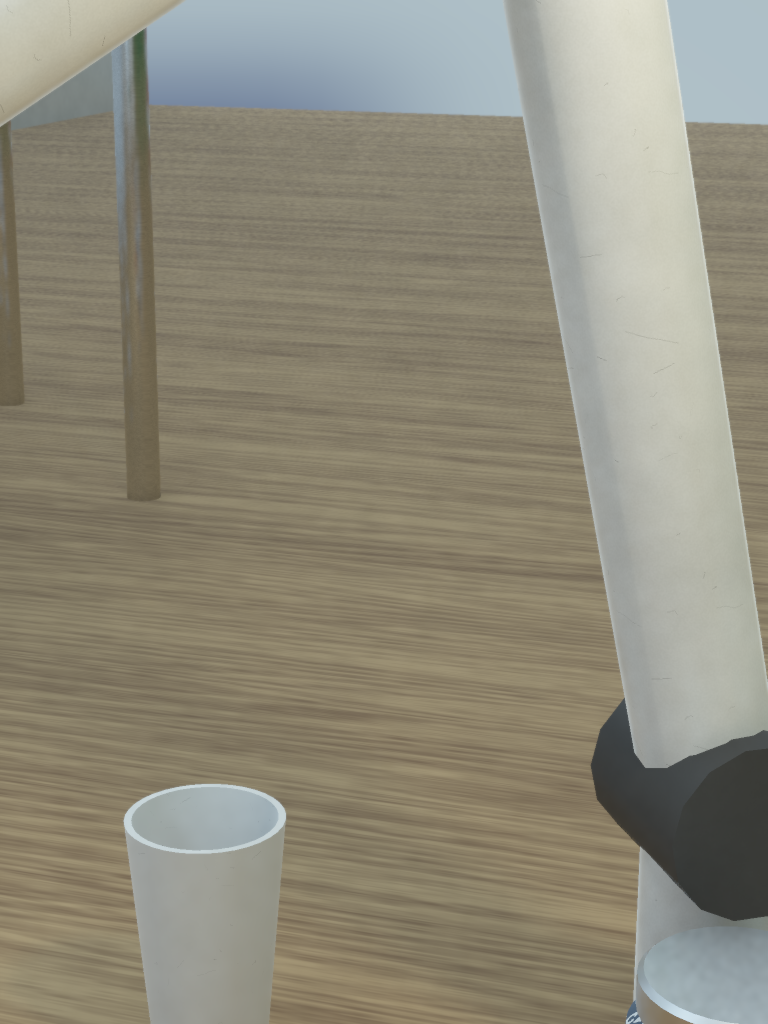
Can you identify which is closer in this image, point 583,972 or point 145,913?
point 145,913

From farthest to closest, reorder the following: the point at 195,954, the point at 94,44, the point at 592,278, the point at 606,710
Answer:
the point at 606,710, the point at 195,954, the point at 592,278, the point at 94,44

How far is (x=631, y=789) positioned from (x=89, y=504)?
0.978 m

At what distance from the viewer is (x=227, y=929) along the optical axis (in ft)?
2.563

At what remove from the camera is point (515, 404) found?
198.1 cm

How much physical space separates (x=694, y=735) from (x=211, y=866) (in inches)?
7.89

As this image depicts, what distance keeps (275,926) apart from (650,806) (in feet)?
0.600

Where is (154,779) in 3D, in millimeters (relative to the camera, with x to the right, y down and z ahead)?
(-128, 150, 1107)

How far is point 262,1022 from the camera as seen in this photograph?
81.2 cm

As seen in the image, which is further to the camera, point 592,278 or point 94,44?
point 592,278

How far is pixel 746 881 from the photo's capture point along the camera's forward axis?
2.299 ft

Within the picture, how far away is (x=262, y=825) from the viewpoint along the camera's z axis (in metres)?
0.819

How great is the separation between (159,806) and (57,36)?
0.373 meters

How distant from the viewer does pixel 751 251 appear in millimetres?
2926

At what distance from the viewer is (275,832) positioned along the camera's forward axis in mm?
785

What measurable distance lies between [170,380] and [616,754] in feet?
4.595

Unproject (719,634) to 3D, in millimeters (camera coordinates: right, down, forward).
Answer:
(116, 42, 682)

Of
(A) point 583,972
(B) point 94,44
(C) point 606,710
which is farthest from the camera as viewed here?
(C) point 606,710

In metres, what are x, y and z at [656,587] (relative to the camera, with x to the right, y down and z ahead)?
(0.093, 0.026, 0.676)

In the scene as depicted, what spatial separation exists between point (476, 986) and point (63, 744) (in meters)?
0.357

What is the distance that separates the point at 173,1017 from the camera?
0.798 m

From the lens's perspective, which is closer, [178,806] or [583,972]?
[178,806]

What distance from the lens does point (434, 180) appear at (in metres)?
3.737
